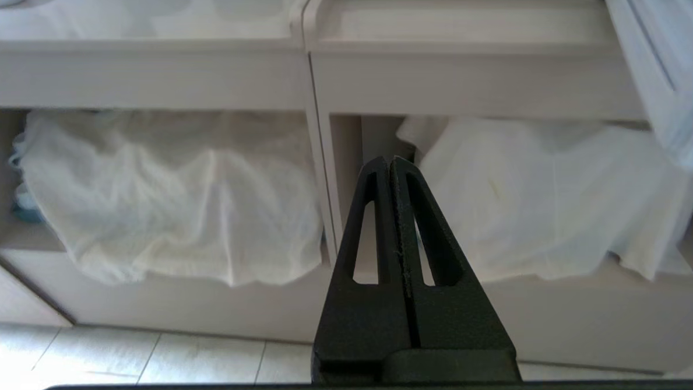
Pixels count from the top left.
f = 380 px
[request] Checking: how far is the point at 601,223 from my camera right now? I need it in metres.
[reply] Depth: 0.698 m.
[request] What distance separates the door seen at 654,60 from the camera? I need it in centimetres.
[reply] Roughly 26.8 cm from the viewpoint.
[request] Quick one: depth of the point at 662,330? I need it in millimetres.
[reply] Approximately 821 mm.
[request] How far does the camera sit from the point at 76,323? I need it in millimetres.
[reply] Around 1159 mm.
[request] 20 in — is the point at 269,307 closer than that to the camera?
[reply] No.
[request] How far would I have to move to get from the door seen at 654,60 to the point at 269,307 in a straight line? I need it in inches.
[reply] The distance is about 34.9 in.
